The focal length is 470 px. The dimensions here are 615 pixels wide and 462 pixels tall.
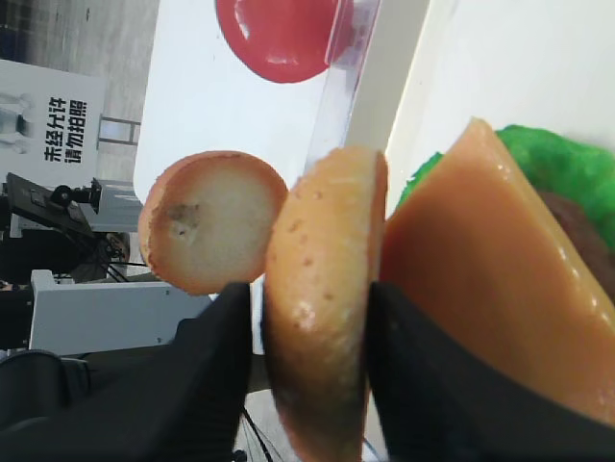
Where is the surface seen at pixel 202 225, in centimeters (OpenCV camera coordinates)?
(-6.5, 0.6, 28.3)

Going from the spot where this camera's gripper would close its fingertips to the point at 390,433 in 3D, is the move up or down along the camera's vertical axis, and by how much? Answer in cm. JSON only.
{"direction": "down", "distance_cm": 2.1}

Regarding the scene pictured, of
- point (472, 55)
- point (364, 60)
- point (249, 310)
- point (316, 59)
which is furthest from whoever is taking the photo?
point (316, 59)

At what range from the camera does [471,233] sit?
0.138 metres

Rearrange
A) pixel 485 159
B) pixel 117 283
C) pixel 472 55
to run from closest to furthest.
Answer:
pixel 485 159, pixel 472 55, pixel 117 283

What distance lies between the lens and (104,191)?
1.095m

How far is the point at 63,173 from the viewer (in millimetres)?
2504

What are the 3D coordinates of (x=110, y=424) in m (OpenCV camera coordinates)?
(-0.025, 0.027, 0.060)

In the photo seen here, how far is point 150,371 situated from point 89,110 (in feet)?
8.910

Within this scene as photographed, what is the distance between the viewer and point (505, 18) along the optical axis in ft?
0.666

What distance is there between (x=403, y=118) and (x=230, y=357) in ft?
0.601

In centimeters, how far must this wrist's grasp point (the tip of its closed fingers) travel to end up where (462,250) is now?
5.1

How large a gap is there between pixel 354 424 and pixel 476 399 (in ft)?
0.143

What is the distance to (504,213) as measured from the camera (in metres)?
0.130

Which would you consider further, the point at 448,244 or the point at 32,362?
the point at 32,362

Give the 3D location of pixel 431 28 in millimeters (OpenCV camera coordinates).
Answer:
(61, -93, 235)

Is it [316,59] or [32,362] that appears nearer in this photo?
[316,59]

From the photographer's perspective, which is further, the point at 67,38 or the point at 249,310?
the point at 67,38

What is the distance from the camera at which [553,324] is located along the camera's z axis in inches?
4.54

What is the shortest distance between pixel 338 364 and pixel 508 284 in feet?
0.188

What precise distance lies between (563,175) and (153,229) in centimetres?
20.6

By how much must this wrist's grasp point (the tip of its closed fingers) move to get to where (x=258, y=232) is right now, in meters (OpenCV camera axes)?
(-0.034, -0.014, 0.184)

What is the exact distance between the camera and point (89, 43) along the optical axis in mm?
5054

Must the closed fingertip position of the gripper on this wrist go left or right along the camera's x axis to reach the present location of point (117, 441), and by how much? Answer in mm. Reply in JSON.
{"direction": "left", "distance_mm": 22}

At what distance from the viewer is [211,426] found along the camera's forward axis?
0.265 ft

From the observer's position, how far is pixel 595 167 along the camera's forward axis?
145 millimetres

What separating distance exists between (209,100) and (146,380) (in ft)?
1.378
